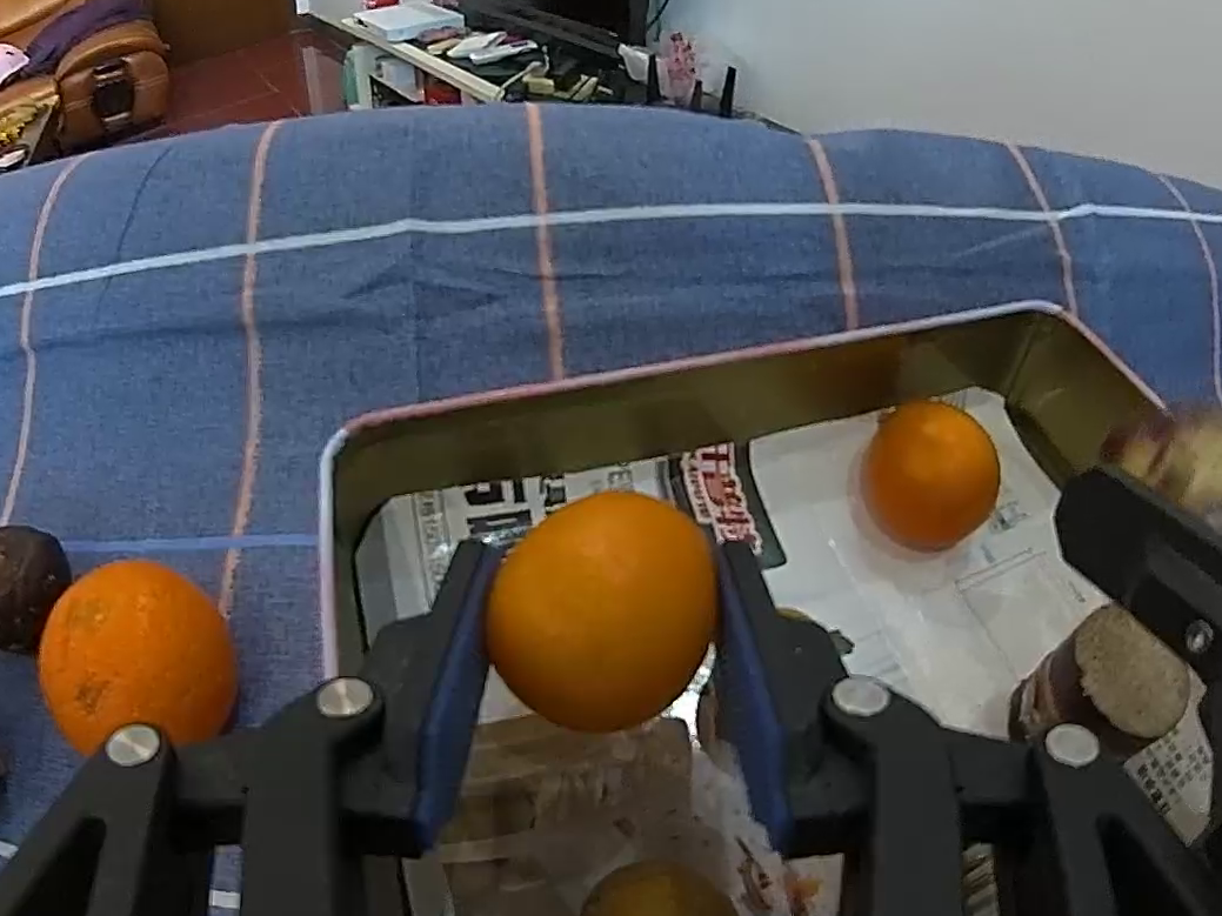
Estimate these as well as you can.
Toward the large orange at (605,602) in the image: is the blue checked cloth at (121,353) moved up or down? down
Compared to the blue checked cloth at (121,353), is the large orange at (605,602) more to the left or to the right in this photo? right
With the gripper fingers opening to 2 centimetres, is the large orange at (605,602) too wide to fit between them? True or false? true
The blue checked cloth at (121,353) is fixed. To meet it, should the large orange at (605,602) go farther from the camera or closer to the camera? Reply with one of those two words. farther
